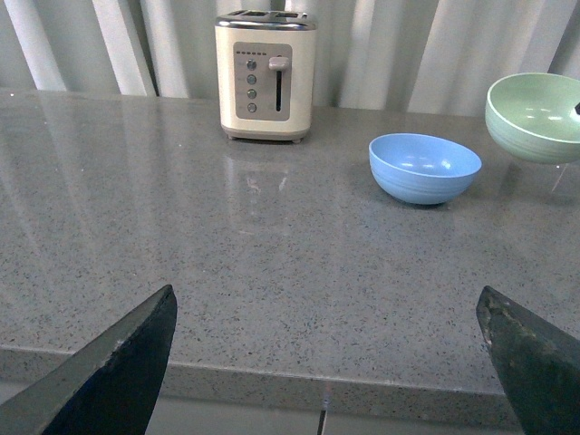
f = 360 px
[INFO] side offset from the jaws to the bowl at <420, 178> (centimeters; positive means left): -13.2
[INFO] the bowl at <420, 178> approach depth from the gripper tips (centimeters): 28.4
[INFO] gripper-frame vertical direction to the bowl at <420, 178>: down
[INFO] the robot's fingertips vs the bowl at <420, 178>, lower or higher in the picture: lower
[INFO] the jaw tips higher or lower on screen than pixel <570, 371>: higher
